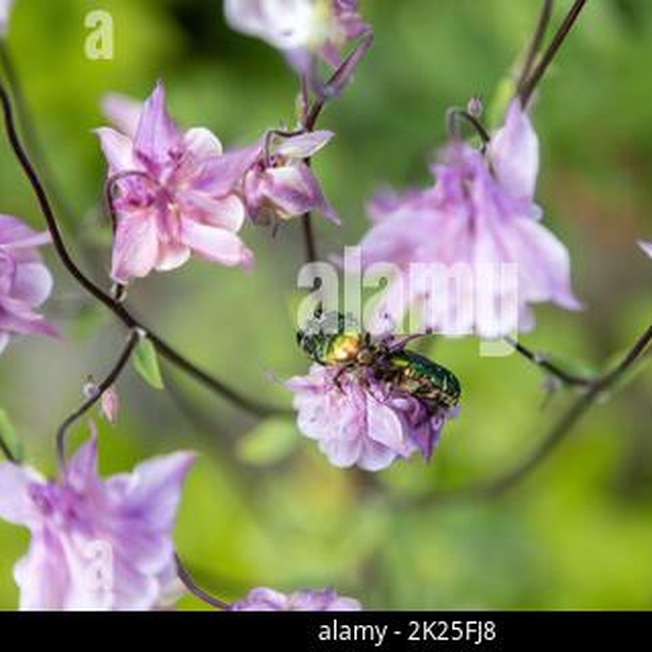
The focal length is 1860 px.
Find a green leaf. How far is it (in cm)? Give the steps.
Location: (267, 443)
Opposite edges: (239, 457), (296, 428)
Size in the image = sqrt((296 - 239)**2 + (457 - 428)**2) = 64 px
Real size ~ 1.6 cm
Depth = focal length * real size / size in the image = 1860 * 1.6 / 64 = 46.5 cm
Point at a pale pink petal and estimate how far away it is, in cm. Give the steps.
Location: (516, 153)
Opposite edges: (514, 100), (520, 196)
Size in the image = sqrt((520 - 514)**2 + (196 - 100)**2) = 96 px
Real size ~ 1.8 cm
Depth = focal length * real size / size in the image = 1860 * 1.8 / 96 = 34.9 cm
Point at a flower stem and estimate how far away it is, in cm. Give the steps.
Location: (96, 396)
Opposite edges: (58, 465), (141, 331)
Size in the image = sqrt((141 - 58)**2 + (465 - 331)**2) = 158 px
Real size ~ 3.1 cm
Depth = focal length * real size / size in the image = 1860 * 3.1 / 158 = 36.5 cm
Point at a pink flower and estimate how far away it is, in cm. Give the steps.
Location: (475, 239)
Opposite edges: (449, 333), (514, 102)
Size in the image = sqrt((514 - 449)**2 + (333 - 102)**2) = 240 px
Real size ~ 4.4 cm
Depth = focal length * real size / size in the image = 1860 * 4.4 / 240 = 34.1 cm
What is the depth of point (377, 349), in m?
0.355
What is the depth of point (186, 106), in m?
0.614
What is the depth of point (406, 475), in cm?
56.1
